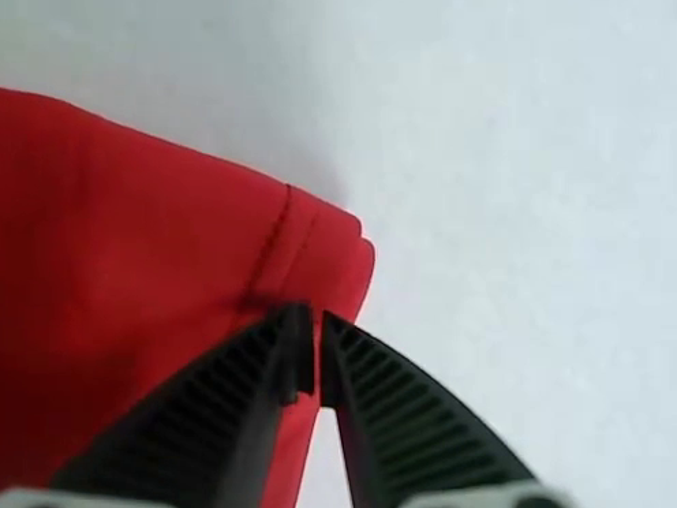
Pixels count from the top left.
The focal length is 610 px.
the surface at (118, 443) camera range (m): 0.09
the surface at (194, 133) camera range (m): 0.14
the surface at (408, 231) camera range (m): 0.15
